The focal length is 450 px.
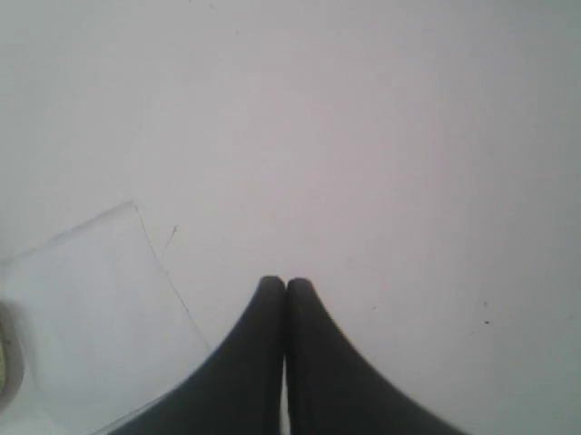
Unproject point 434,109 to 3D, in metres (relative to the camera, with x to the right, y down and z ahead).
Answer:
(0.130, -0.077, 0.404)

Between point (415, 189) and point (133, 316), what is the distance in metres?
0.240

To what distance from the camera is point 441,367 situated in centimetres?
31.5

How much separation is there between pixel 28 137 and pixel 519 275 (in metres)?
0.416

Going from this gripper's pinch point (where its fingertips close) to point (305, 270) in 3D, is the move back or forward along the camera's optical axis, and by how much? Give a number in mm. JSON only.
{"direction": "forward", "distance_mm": 222}

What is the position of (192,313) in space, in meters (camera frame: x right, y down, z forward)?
(-0.071, 0.087, 0.329)

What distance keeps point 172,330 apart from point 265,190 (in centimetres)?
12.8

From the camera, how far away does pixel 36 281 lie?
1.108ft

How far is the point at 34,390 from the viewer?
0.307m

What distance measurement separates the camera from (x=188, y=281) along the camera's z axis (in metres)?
0.338

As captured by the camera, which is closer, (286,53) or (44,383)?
(44,383)

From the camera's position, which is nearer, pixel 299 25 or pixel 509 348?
pixel 509 348

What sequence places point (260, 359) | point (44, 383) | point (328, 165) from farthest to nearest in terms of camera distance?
point (328, 165) > point (44, 383) > point (260, 359)

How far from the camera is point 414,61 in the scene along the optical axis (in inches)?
16.78

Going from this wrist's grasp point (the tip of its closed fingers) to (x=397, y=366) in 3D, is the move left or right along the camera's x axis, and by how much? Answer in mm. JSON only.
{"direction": "right", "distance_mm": 76}

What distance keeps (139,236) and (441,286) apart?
0.772 feet

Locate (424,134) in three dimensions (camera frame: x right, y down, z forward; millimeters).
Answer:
(118, -53, 393)

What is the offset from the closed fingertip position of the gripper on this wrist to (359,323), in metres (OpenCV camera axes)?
(0.052, 0.062, 0.207)

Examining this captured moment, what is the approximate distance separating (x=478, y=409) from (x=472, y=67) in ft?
0.962

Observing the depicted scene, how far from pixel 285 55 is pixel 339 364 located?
0.387m

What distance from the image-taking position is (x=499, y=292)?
0.337m

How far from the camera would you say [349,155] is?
0.384 m

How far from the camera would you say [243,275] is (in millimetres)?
340

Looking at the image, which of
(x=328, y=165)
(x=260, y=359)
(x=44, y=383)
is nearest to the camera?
(x=260, y=359)

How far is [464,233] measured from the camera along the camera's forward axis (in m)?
0.356

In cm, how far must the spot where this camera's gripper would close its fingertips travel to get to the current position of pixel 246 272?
22.5

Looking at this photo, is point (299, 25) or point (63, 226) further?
point (299, 25)
